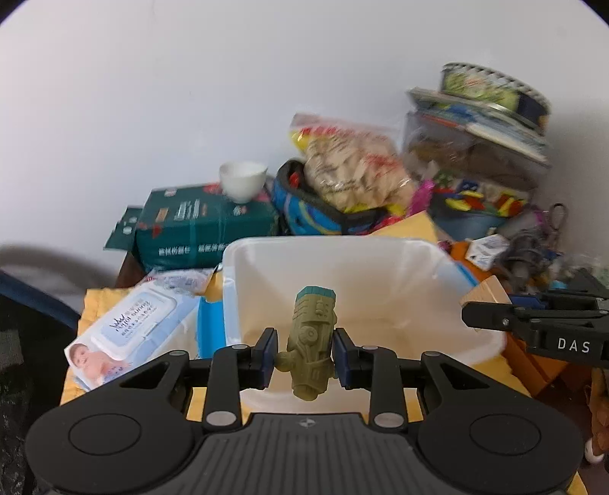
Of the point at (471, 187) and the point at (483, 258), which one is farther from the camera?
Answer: The point at (471, 187)
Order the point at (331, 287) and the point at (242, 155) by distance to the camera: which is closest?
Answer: The point at (331, 287)
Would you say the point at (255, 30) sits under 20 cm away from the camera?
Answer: No
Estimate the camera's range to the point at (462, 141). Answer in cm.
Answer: 43.7 cm
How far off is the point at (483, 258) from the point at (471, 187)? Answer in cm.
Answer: 19.4 cm
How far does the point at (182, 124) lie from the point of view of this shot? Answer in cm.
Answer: 49.7 cm
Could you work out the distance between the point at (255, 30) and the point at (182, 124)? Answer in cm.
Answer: 25.2 cm
